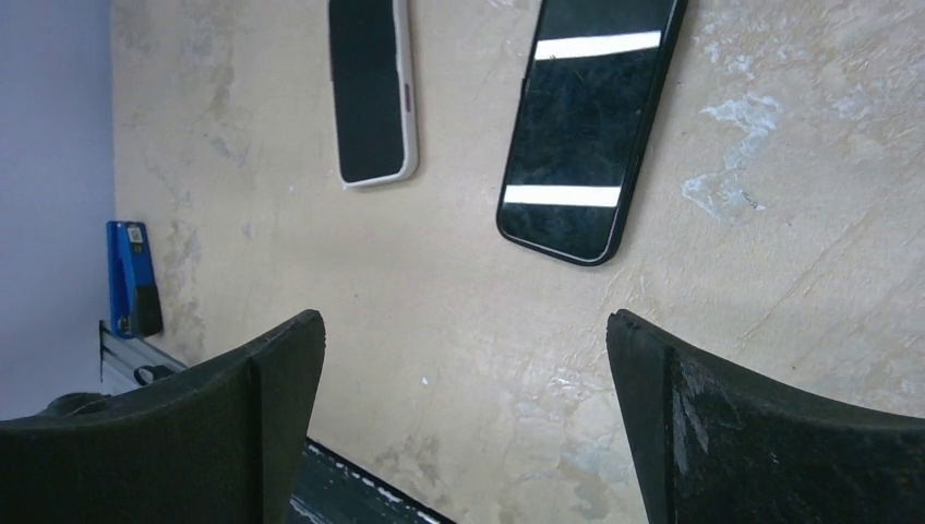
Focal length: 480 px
Am I, at my fingertips, closer than 7.7 centimetres to the black phone case at (x=672, y=27)?
=> Nope
